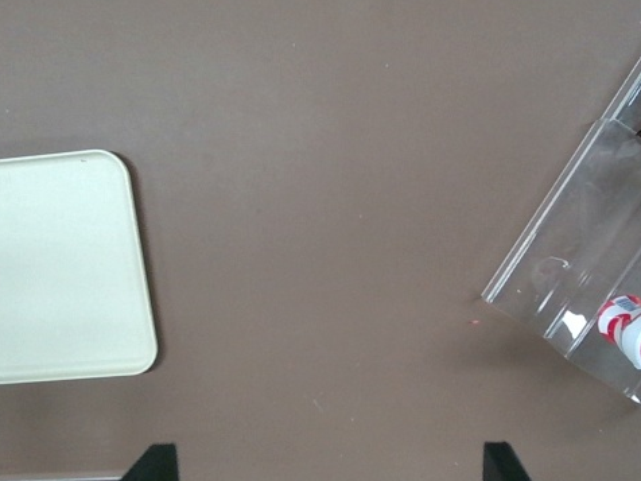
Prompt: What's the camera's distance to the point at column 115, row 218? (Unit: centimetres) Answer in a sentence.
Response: The point at column 115, row 218 sits 63 cm from the camera.

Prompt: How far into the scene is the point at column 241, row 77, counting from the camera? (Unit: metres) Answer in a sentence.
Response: Along the camera's viewing axis, the point at column 241, row 77 is 0.59 m out.

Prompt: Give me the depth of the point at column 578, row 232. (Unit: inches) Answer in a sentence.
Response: In camera coordinates, the point at column 578, row 232 has a depth of 22 in.

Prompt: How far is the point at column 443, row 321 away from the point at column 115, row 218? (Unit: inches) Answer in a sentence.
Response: Between the point at column 443, row 321 and the point at column 115, row 218, the distance is 15 in.

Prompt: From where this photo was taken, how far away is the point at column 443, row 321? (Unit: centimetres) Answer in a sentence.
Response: The range from the camera to the point at column 443, row 321 is 59 cm.

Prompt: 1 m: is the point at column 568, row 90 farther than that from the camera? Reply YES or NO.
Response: NO

